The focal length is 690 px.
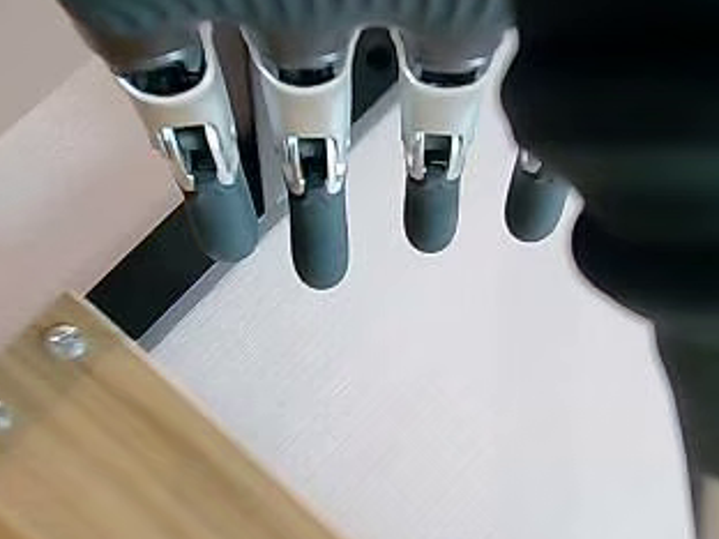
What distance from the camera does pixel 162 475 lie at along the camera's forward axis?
0.183 m

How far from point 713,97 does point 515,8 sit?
0.019 metres

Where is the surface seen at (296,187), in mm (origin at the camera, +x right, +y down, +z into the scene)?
(-12, -15, 135)

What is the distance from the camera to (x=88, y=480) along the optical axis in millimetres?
180

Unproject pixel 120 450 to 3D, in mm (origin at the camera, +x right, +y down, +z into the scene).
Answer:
(-64, 49, 184)

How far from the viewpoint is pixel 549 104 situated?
64mm

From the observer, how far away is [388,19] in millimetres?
77

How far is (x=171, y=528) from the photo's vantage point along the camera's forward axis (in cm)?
17.9

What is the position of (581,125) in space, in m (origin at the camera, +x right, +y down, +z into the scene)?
(0.019, -0.012, 0.061)

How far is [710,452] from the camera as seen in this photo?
6.6cm

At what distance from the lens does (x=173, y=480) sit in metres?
0.183

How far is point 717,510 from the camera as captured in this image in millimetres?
70

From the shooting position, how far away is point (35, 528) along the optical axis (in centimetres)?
17.5
